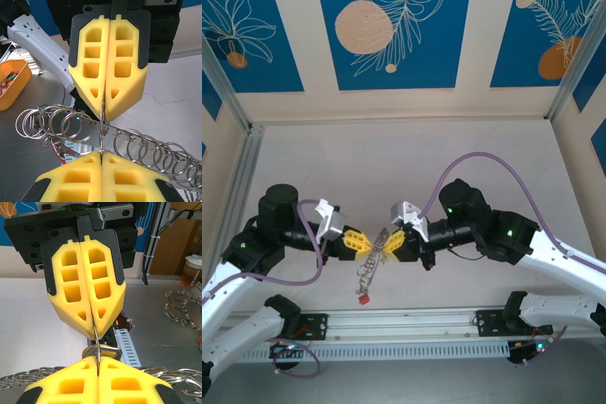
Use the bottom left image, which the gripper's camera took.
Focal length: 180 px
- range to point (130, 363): 0.475 metres.
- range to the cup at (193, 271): 0.798 metres.
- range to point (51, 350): 0.479 metres.
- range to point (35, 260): 0.154 metres.
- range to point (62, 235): 0.121 metres.
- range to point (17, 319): 0.552 metres.
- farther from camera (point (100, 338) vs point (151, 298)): Point (151, 298).
